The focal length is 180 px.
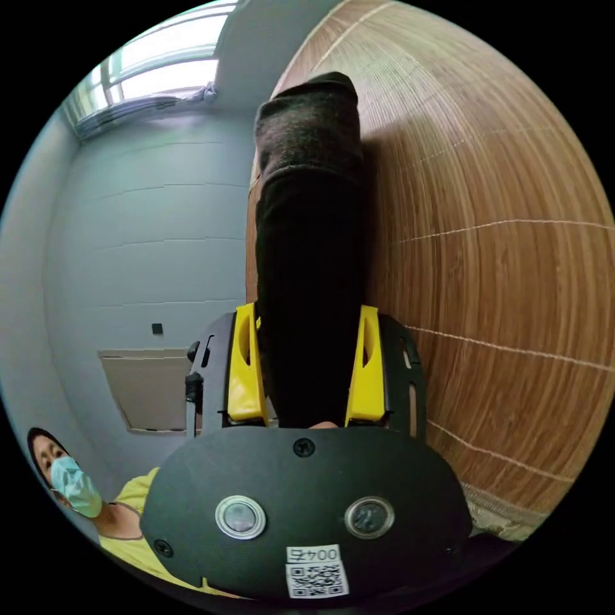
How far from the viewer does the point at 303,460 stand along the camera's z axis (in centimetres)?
4.1

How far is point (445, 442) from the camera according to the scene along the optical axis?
0.266 ft

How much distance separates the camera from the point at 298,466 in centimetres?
4.0
